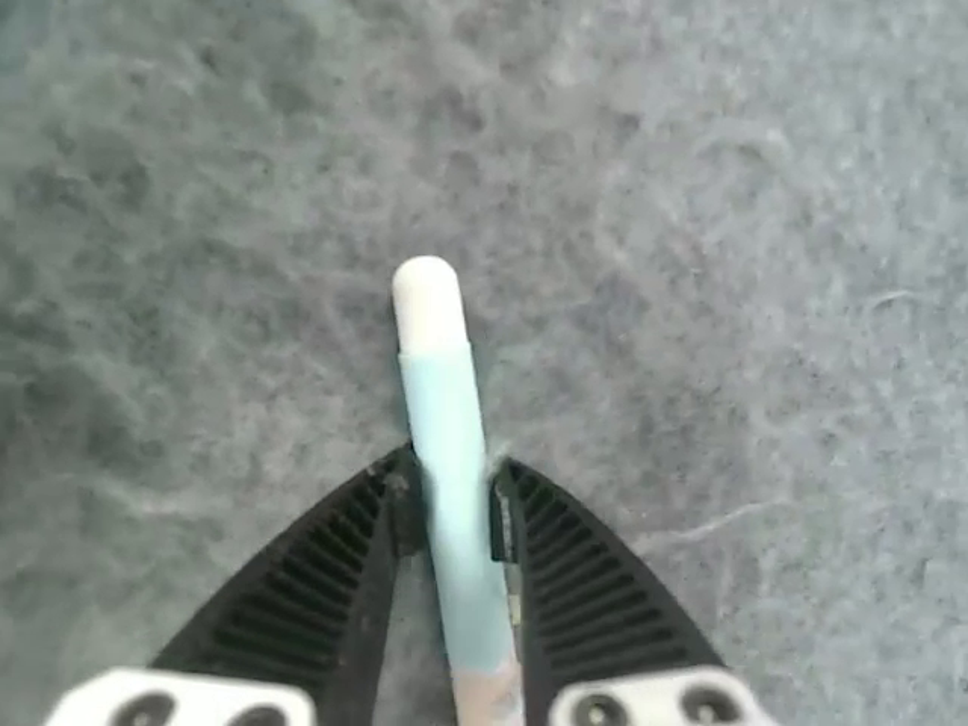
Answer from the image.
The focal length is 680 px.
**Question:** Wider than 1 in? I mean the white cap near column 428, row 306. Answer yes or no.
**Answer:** No.

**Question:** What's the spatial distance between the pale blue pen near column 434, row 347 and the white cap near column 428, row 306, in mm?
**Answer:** About 8 mm.

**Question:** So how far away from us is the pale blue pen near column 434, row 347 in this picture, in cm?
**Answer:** About 13.2 cm.

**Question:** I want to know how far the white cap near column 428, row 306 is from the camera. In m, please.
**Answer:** About 0.131 m.

